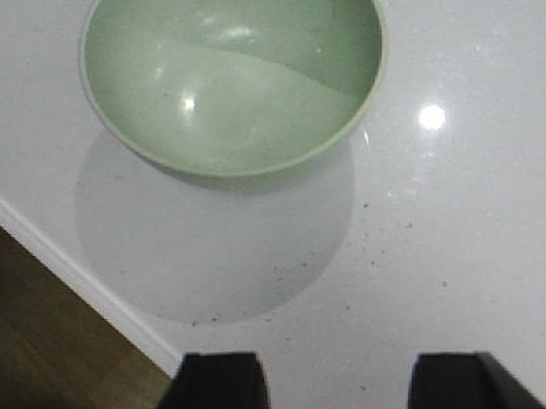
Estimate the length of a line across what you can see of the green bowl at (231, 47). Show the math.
Real span ≈ 12.8 cm
Edge pixels: (81, 51), (382, 51)
Apparent span = 382 - 81 = 301 px
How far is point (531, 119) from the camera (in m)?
0.355
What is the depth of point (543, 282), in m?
0.319
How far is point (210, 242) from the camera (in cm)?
32.4
